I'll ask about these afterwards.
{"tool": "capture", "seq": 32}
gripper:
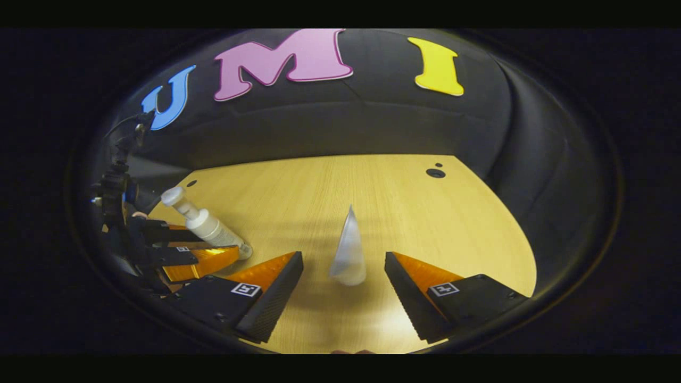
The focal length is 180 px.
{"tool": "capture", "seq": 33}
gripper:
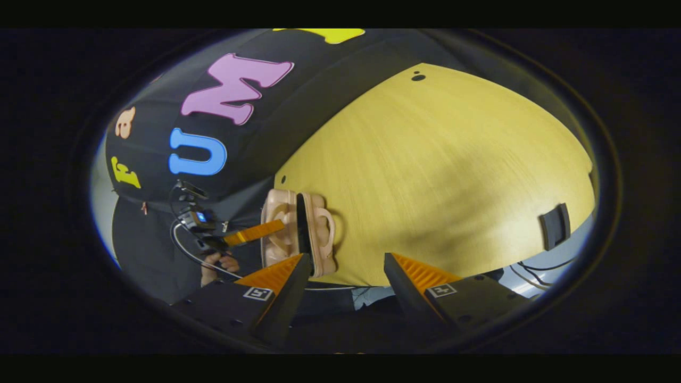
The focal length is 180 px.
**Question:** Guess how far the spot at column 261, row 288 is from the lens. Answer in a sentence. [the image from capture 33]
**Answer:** The estimated depth of the spot at column 261, row 288 from the camera is 8.3 cm.

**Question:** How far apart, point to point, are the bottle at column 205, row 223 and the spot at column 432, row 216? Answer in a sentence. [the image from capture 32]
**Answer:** The estimated distance from the spot at column 432, row 216 to the bottle at column 205, row 223 is 39.6 cm.

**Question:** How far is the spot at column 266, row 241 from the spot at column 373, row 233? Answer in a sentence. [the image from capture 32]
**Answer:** The distance of the spot at column 266, row 241 from the spot at column 373, row 233 is about 19.7 cm.

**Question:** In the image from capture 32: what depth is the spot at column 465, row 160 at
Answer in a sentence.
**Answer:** Looking through the camera, the spot at column 465, row 160 is about 56.7 cm away.

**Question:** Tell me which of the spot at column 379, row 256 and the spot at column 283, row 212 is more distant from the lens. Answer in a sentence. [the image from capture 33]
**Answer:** Between the spot at column 379, row 256 and the spot at column 283, row 212, the object deeper in the scene is the spot at column 283, row 212.

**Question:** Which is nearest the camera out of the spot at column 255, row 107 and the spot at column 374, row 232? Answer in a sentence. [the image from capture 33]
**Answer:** Out of the spot at column 255, row 107 and the spot at column 374, row 232, closest to the camera is the spot at column 374, row 232.

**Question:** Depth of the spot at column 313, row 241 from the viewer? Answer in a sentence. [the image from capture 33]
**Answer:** Seen from the camera, the spot at column 313, row 241 lies at a depth of 40.8 cm.

